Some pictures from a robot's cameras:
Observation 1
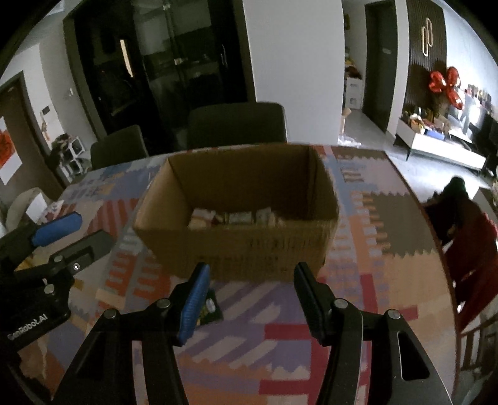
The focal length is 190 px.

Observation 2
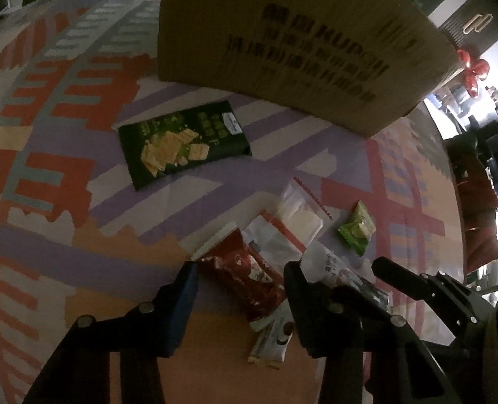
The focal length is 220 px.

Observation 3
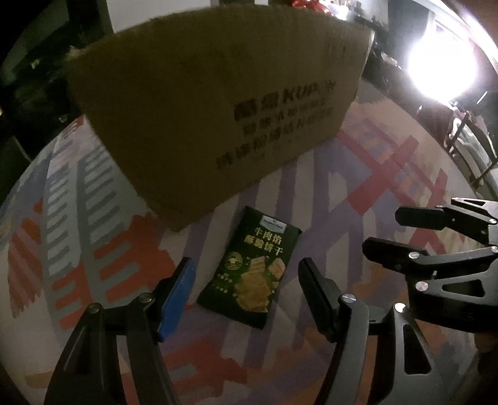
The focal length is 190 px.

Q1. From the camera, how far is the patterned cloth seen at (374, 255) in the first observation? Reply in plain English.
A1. 287 mm from the camera.

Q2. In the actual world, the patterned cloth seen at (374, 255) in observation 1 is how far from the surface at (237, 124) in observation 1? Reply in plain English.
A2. About 559 mm apart.

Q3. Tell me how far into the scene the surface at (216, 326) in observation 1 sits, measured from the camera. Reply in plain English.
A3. Depth: 249 mm.

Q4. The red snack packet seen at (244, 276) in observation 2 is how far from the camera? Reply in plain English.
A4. 115 mm or so.

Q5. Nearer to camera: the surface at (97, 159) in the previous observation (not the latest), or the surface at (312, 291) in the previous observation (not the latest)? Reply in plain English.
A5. The surface at (312, 291) in the previous observation (not the latest) is in front.

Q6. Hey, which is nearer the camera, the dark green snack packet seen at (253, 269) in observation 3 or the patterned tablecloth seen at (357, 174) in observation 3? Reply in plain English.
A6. The dark green snack packet is the nearer one.

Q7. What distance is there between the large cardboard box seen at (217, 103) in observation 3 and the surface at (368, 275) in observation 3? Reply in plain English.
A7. roughly 174 mm

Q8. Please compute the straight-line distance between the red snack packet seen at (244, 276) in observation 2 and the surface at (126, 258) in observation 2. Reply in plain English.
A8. 72 mm

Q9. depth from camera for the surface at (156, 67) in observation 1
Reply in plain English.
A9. Around 985 mm.

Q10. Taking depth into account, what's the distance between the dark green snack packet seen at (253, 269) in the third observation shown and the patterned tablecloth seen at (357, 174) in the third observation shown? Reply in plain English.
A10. I'd say 159 mm.

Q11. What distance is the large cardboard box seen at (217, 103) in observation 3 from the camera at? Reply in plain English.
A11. It's roughly 83 mm from the lens.

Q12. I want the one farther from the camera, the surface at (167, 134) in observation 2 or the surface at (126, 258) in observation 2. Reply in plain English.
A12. The surface at (167, 134) in observation 2, I'd say.

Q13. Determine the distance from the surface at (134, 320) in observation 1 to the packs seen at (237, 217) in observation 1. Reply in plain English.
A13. Just about 308 mm.

